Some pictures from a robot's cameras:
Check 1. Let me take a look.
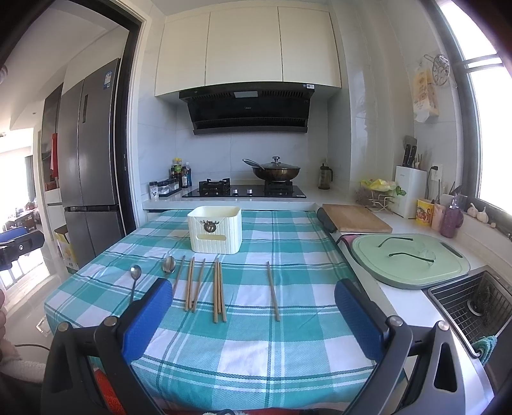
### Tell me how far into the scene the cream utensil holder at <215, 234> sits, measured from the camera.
Approximately 59.8cm.

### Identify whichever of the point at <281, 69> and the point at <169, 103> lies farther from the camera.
The point at <169, 103> sits farther back.

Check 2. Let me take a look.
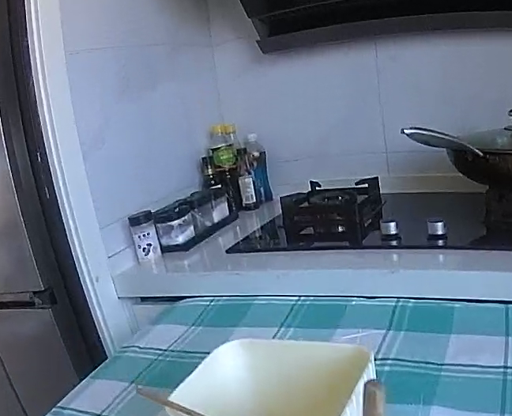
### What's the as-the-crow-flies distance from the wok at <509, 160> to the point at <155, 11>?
Looks like 93.9cm.

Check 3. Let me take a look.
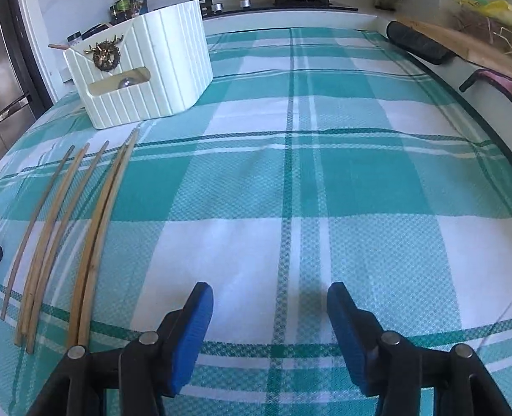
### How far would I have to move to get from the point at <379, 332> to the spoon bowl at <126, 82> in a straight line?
Looks like 31.2cm.

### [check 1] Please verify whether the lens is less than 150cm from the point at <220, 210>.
Yes.

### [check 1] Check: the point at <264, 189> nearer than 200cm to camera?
Yes.

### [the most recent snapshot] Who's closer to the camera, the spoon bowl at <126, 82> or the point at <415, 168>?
The point at <415, 168> is nearer.

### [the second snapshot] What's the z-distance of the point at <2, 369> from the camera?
Approximately 136.4cm.

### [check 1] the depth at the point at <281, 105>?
Somewhere near 120.5cm.

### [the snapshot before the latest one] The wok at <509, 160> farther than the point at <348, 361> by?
The wok at <509, 160> is farther by 36.7cm.

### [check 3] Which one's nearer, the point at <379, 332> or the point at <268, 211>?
The point at <379, 332> is closer.

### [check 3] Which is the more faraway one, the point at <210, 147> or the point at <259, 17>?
The point at <259, 17> sits farther back.

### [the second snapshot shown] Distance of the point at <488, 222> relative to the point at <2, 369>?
Around 144.3cm, point to point.

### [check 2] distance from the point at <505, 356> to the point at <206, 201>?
About 83.6cm, straight-line.

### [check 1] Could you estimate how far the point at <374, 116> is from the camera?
Somewhere near 88.6cm.

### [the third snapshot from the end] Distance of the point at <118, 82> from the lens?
Around 77.5cm.

